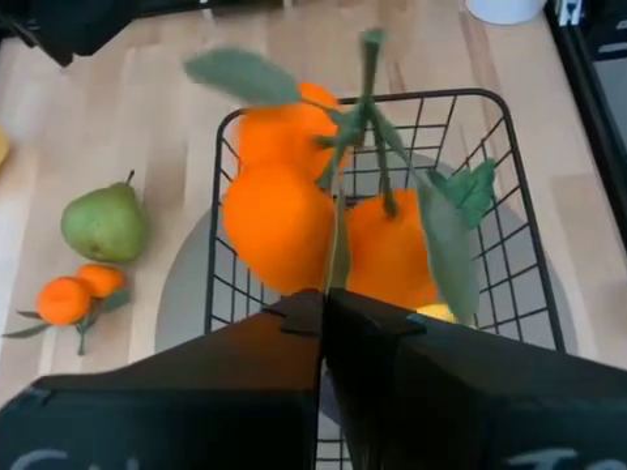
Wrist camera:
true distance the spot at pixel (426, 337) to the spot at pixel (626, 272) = 17.0 in
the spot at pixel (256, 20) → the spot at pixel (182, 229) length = 12.0 in
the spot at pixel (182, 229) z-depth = 17.6 in
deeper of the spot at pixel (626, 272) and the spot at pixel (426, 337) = the spot at pixel (626, 272)
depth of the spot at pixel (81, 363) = 15.7 in
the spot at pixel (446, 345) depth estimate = 2.3 in
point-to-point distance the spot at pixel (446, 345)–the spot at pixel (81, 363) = 17.1 in
